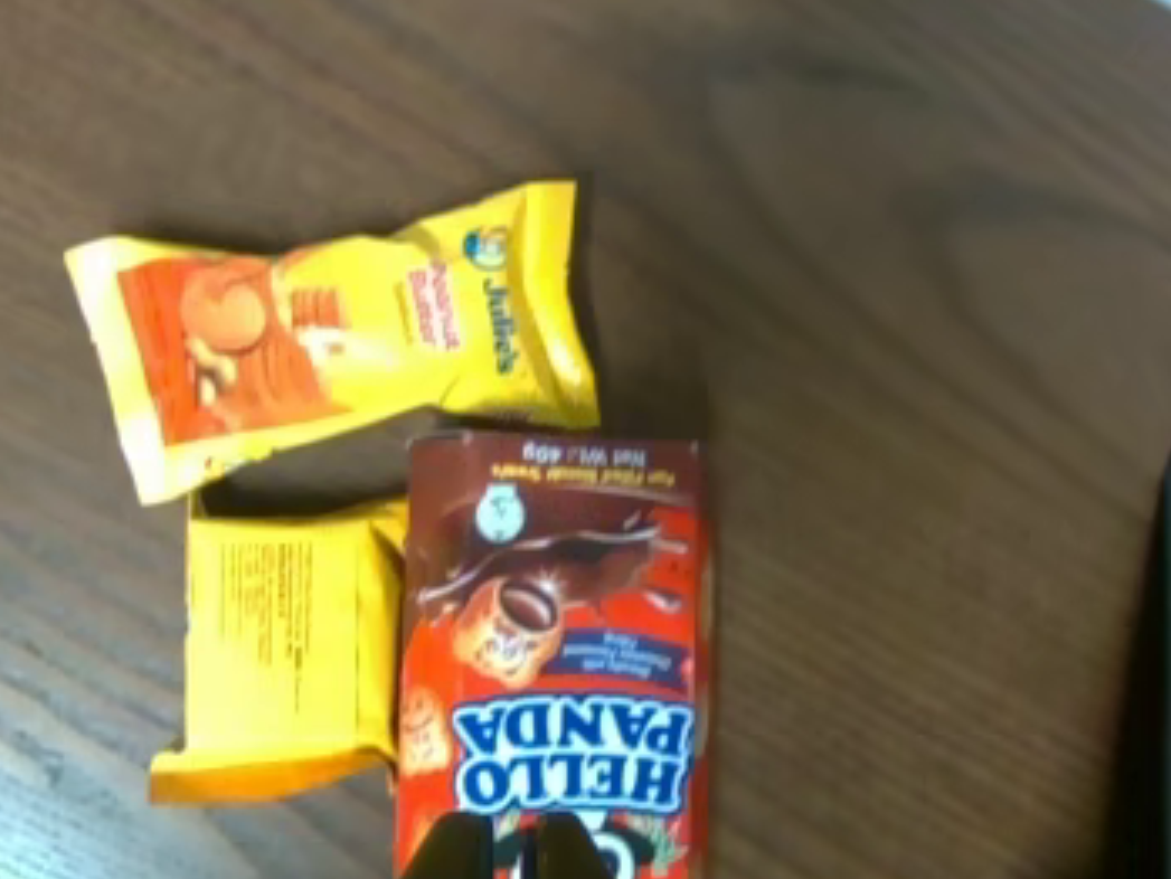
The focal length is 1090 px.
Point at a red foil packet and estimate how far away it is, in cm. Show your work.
Location: (555, 548)
Edge pixels: (401, 729), (706, 734)
Size in the image = √((706 − 401)² + (734 − 729)²) = 305 px
Real size ≈ 7.4 cm
Depth = focal length × real size / size in the image = 1090 × 7.4 / 305 = 26.4 cm
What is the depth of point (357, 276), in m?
0.269
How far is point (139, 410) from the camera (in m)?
0.271
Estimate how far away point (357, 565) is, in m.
0.271
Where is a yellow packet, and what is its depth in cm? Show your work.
Location: (266, 350)
Edge pixels: (106, 373), (571, 312)
Size in the image = √((571 − 106)² + (373 − 312)²) = 469 px
Real size ≈ 11.8 cm
Depth = focal length × real size / size in the image = 1090 × 11.8 / 469 = 27.4 cm
